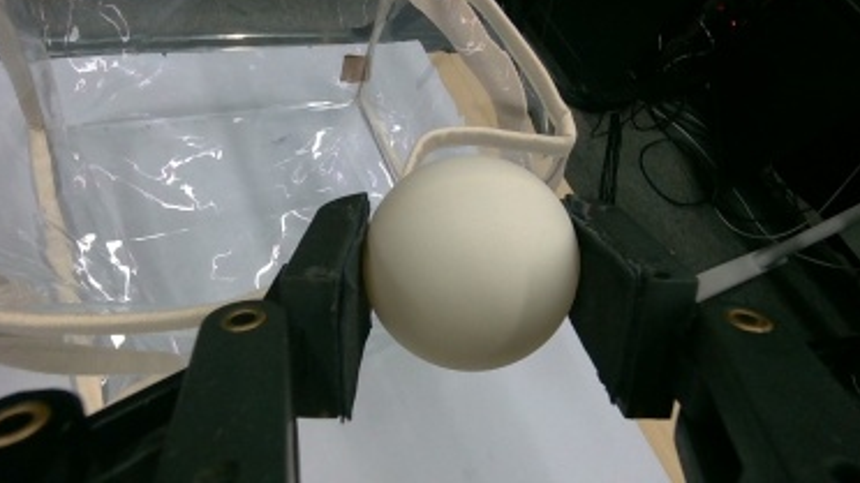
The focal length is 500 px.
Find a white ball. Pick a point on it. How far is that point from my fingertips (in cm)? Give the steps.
Where the fingertips would meet: at (464, 234), depth ≈ 11.2 cm
White ball: at (470, 253), depth ≈ 8.2 cm
Ahead = object depth - fingertip depth = 8.2 - 11.2 = -3.0 cm
Right of the fingertips ≈ -0.1 cm
Down from the fingertips ≈ 0.1 cm
Total distance = √(ahead² + right² + down²) = √((-3.0)² + (-0.1)² + 0.1²) = 3.0 cm
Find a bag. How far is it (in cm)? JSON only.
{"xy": [218, 79], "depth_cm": 41.5}
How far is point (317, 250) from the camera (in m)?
0.080
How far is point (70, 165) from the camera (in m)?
0.337
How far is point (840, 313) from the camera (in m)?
1.470
